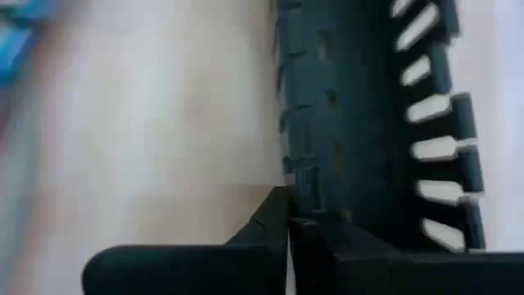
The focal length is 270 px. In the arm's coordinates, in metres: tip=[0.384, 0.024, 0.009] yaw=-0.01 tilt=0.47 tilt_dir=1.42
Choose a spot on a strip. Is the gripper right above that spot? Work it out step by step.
Strip: pixel (360, 123)
Spot straight below the gripper: (283, 192)
Offset right in the image ≈ 0.033 m
Offset up in the image ≈ 0.031 m
Image right, in the arm's axes = (cos(yaw), sin(yaw)) = (cos(-0.01), sin(-0.01)) = (1.000, -0.010)
Image up, in the arm's axes = (-sin(yaw), cos(yaw)) = (0.010, 1.000)
Move = offset right × image right + offset up × image up = 0.033 × (1.000, -0.010) + 0.031 × (0.010, 1.000) = (0.033, 0.031) m
New position = tip + move = (0.384, 0.024) + (0.033, 0.031) = (0.417, 0.055) m
Length of the move = √(0.033² + 0.031²) = 0.045 m
Lined up (within 0.02 m)? 0.045 ≥ 0.02, so no
